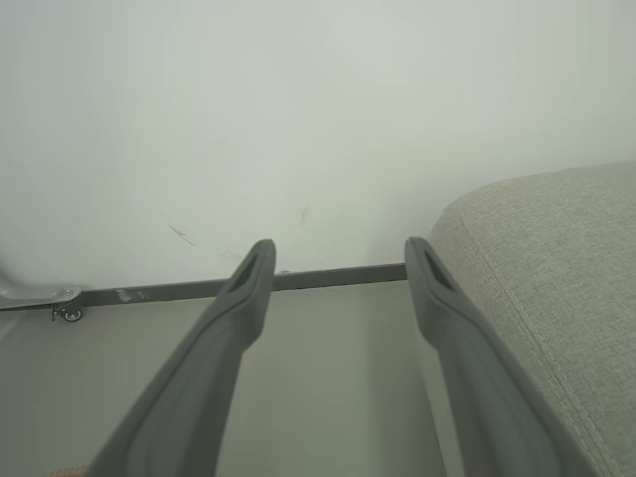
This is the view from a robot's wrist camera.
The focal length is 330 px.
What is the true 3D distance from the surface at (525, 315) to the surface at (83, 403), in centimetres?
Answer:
They're about 74.6 centimetres apart.
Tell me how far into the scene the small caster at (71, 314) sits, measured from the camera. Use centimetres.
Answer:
Looks like 78.6 centimetres.
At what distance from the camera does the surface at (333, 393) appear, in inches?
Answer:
That's 21.8 inches.
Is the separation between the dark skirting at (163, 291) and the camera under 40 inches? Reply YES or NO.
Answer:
YES
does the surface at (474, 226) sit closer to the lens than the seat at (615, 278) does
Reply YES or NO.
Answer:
NO
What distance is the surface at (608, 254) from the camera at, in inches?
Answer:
Somewhere near 8.5 inches.
